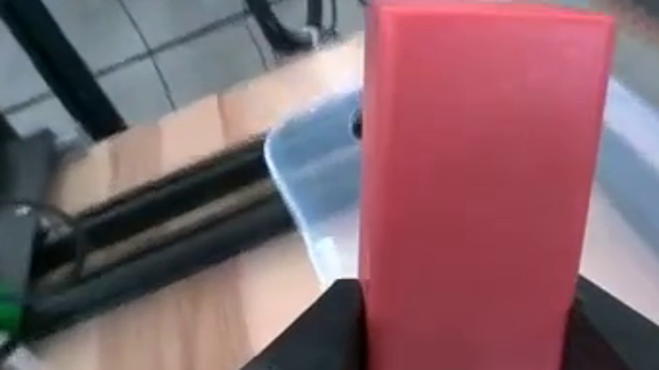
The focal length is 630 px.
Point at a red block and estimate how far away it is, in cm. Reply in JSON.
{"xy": [485, 70], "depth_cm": 7.8}
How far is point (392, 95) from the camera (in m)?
0.079
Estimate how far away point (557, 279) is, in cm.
8.6
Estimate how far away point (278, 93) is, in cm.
41.4
